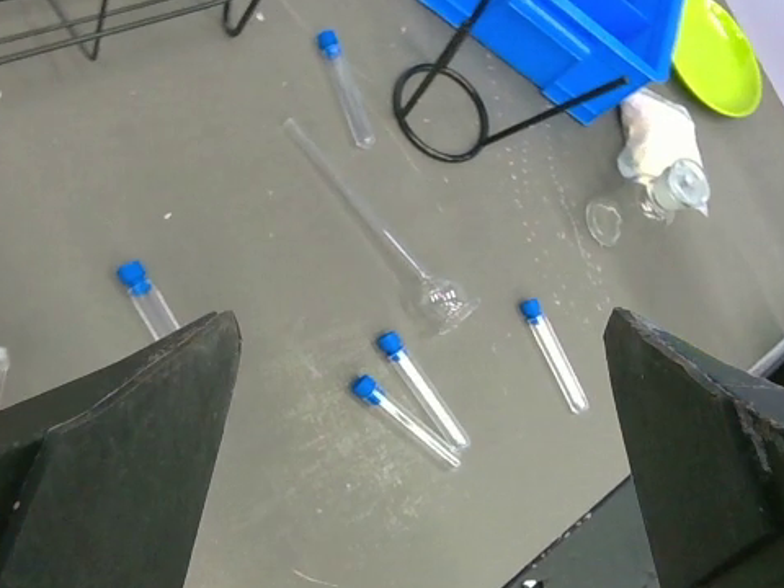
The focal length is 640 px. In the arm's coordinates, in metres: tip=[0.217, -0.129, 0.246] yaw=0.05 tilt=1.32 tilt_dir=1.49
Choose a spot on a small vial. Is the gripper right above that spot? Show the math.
Small vial: at (534, 317)
Going straight down, the gripper lands at: (224, 437)
Offset right in the image ≈ 0.205 m
Offset up in the image ≈ 0.094 m
Image right, in the arm's axes = (cos(yaw), sin(yaw)) = (cos(0.05), sin(0.05)) = (0.999, 0.050)
Image up, in the arm's axes = (-sin(yaw), cos(yaw)) = (-0.050, 0.999)
Move = offset right × image right + offset up × image up = 0.205 × (0.999, 0.050) + 0.094 × (-0.050, 0.999) = (0.200, 0.104) m
Target = tip + move = (0.217, -0.129) + (0.200, 0.104) = (0.417, -0.025) m
Distance to move = √(0.200² + 0.104²) = 0.225 m
Lined up (within 0.02 m)? 0.225 ≥ 0.02, so no
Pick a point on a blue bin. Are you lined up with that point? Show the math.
Blue bin: at (582, 15)
Going straight down, the gripper lands at: (224, 437)
Offset right in the image ≈ 0.202 m
Offset up in the image ≈ 0.300 m
Image right, in the arm's axes = (cos(yaw), sin(yaw)) = (cos(0.05), sin(0.05)) = (0.999, 0.050)
Image up, in the arm's axes = (-sin(yaw), cos(yaw)) = (-0.050, 0.999)
Move = offset right × image right + offset up × image up = 0.202 × (0.999, 0.050) + 0.300 × (-0.050, 0.999) = (0.187, 0.310) m
Target = tip + move = (0.217, -0.129) + (0.187, 0.310) = (0.404, 0.181) m
Distance to move = √(0.187² + 0.310²) = 0.362 m
Lined up (within 0.02 m)? 0.362 ≥ 0.02, so no
